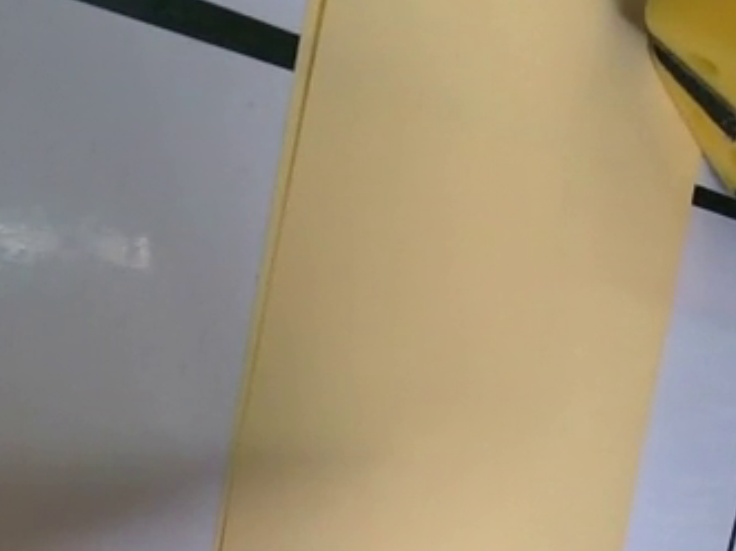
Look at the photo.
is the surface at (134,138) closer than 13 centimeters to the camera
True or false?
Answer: True
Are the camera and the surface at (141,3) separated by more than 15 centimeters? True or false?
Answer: False
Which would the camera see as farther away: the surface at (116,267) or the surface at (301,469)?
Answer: Between the surface at (116,267) and the surface at (301,469), the more distant from the lens is the surface at (301,469).
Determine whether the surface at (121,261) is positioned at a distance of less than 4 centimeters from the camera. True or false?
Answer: False
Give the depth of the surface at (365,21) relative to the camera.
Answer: The distance between the lens and the surface at (365,21) is 10.7 centimeters.
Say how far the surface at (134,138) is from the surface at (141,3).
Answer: The estimated distance from the surface at (141,3) to the surface at (134,138) is 1.3 centimeters.
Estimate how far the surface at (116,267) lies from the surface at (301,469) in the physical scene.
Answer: The surface at (301,469) and the surface at (116,267) are 3.7 centimeters apart.
